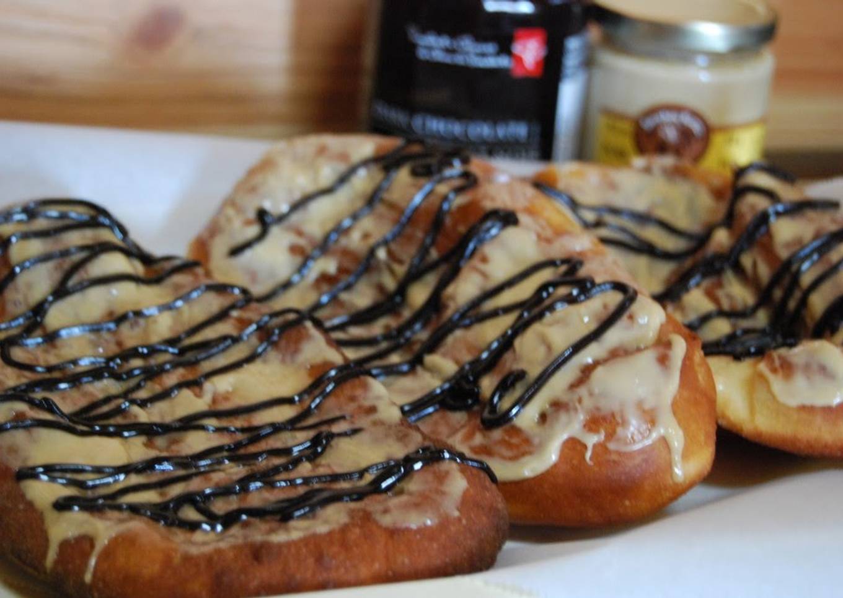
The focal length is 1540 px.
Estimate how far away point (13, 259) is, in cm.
46.0
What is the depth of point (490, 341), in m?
0.451
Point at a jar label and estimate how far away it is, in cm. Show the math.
Pixel: (678, 138)
Edge pixels: (597, 133), (762, 144)
Span in pixels = √((762 - 597)² + (144 - 133)²) = 165 px
Physical span ≈ 6.2 cm
Distance = focal length · physical span / span in pixels = 1540 · 6.2 / 165 = 57.9 cm
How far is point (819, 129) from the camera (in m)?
0.693
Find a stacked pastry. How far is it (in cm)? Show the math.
Pixel: (478, 321)
Edge pixels: (255, 169), (701, 473)
Span in pixels = √((701 - 255)² + (473 - 169)²) = 540 px
Physical span ≈ 16.0 cm
Distance = focal length · physical span / span in pixels = 1540 · 16.0 / 540 = 45.6 cm
